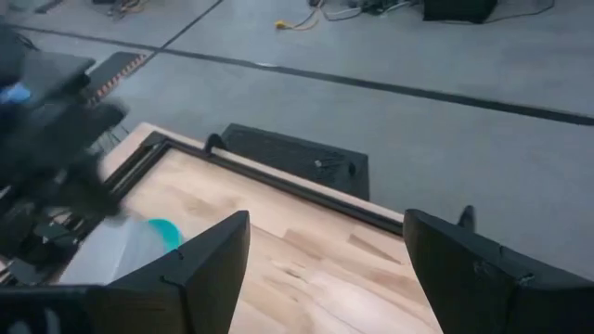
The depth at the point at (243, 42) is 2974 mm.
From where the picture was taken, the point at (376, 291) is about 501 mm away.
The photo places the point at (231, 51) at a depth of 2920 mm.
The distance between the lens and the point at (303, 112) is 2149 mm.
